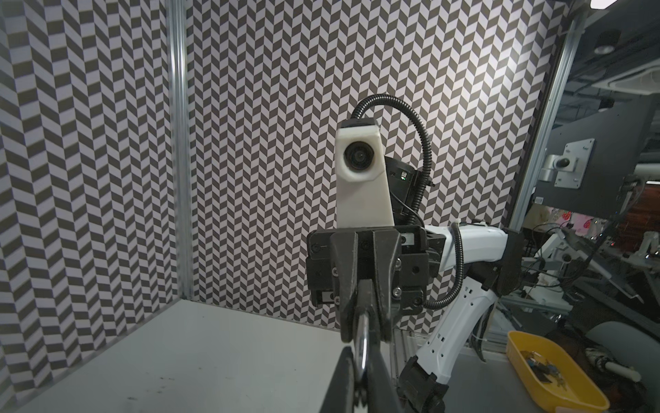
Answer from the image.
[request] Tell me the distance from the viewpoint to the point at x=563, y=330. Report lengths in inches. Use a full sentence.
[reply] The point at x=563, y=330 is at a depth of 39.8 inches.
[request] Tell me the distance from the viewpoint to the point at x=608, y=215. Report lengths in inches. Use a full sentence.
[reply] The point at x=608, y=215 is at a depth of 19.3 inches.
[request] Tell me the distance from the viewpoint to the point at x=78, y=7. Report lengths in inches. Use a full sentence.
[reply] The point at x=78, y=7 is at a depth of 17.5 inches.
